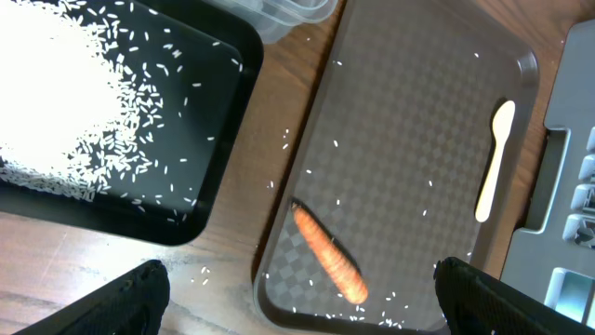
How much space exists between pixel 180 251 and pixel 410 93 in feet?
0.962

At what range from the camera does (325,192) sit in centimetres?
31.6

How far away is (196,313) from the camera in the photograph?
0.282m

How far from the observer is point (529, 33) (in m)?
0.412

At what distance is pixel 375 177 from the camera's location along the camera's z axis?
33.6 cm

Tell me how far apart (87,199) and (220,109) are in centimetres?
13.0

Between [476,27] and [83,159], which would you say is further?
[476,27]

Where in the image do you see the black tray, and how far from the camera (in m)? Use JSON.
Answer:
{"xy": [222, 140], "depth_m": 0.271}

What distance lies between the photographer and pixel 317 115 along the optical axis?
1.005 ft

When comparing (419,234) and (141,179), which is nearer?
(141,179)

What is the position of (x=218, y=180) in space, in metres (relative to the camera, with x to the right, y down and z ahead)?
(-0.069, 0.010, 0.257)

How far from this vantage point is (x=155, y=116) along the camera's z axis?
0.254 metres

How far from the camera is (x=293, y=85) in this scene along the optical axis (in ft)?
0.977

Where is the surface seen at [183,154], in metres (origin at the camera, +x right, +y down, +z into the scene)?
(-0.102, -0.012, 0.264)

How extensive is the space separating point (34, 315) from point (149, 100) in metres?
0.193

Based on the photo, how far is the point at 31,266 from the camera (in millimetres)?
233

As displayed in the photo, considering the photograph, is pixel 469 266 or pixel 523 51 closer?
pixel 469 266

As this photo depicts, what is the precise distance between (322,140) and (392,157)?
0.297 feet
